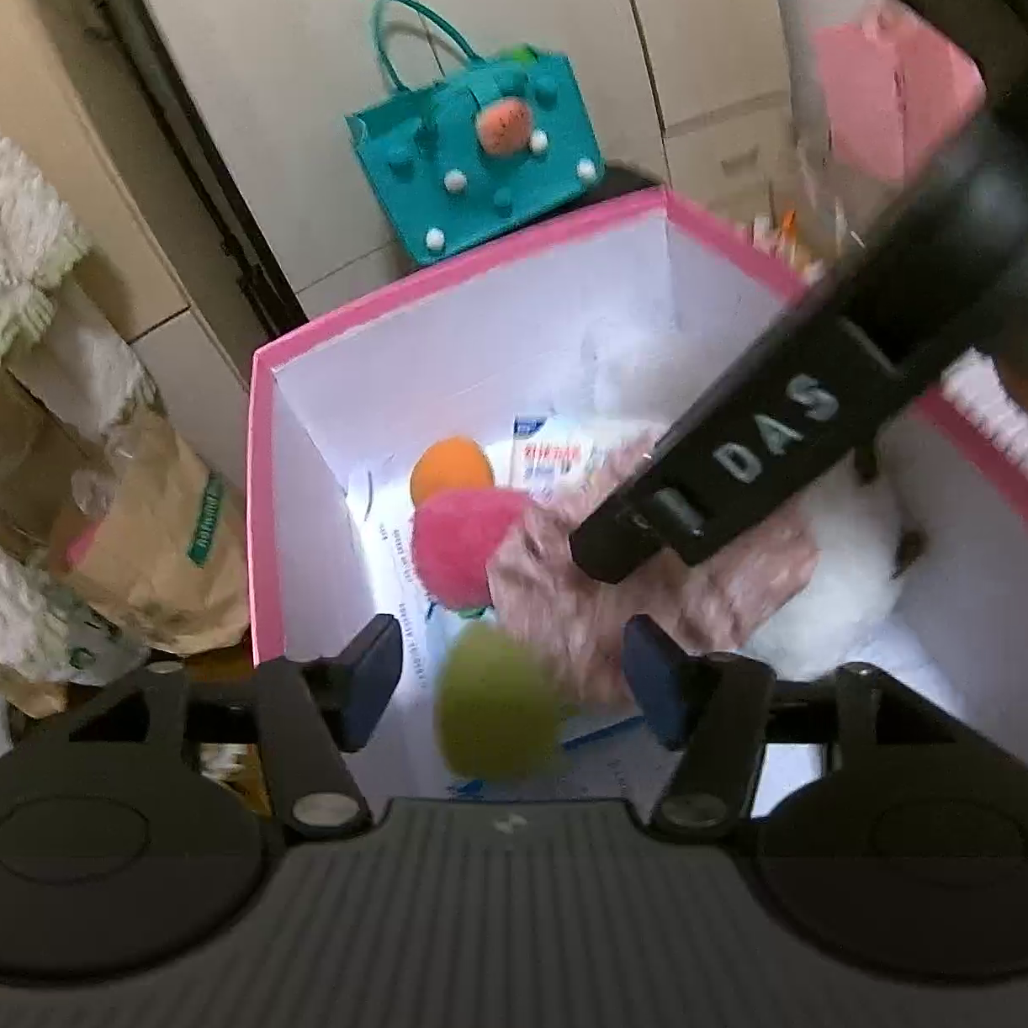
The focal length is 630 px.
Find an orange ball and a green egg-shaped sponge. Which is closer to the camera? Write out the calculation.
Orange ball: at (450, 465), depth ≈ 28.4 cm
Green egg-shaped sponge: at (497, 704), depth ≈ 18.6 cm
Compare the depths: 18.6 < 28.4
Answer: green egg-shaped sponge
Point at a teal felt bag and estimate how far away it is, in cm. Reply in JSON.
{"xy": [464, 157], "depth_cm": 68.1}
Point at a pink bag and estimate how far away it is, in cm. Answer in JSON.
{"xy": [899, 85], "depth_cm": 66.2}
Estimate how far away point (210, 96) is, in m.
0.648
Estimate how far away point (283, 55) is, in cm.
65.5
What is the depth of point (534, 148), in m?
0.699
